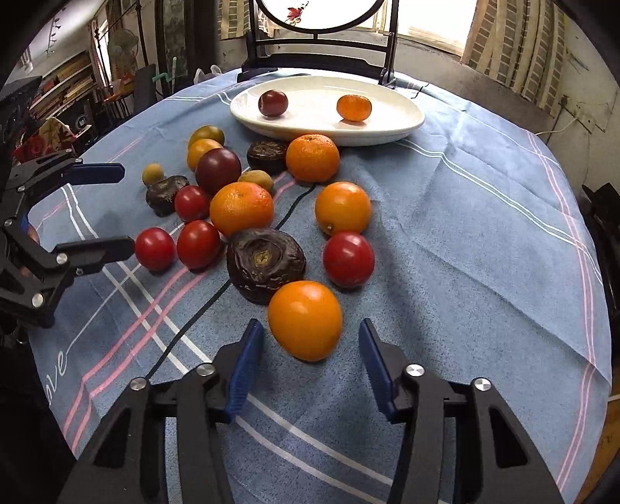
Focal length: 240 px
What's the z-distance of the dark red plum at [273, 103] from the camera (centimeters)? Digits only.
24.6
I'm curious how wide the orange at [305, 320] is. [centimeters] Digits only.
3.8
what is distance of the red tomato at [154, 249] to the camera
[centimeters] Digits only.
13.1
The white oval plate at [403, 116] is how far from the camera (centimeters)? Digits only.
26.6
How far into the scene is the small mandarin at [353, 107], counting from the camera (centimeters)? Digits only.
23.6
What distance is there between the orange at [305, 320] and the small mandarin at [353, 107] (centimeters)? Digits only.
25.4
